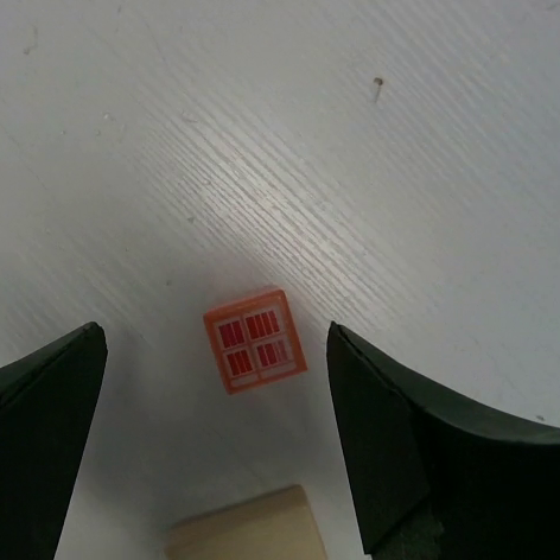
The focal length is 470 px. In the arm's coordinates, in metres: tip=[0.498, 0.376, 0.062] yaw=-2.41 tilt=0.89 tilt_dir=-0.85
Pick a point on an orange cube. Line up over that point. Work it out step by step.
Orange cube: at (252, 329)
Spot straight below the gripper: (216, 331)
Offset right in the picture ≈ 0.013 m
Offset up in the picture ≈ 0.001 m
Picture right, in the arm's axes = (cos(yaw), sin(yaw)) = (cos(-2.41), sin(-2.41)) = (-0.744, -0.668)
Picture up, in the arm's axes = (-sin(yaw), cos(yaw)) = (0.668, -0.744)
Move = offset right · picture right + offset up · picture up = 0.013 · (-0.744, -0.668) + 0.001 · (0.668, -0.744) = (-0.009, -0.009) m
Target = tip + move = (0.498, 0.376) + (-0.009, -0.009) = (0.489, 0.367) m
Length of the move = √((-0.009)² + (-0.009)²) = 0.013 m
Lined up before moving (within 0.02 m)? 0.013 < 0.02, so yes
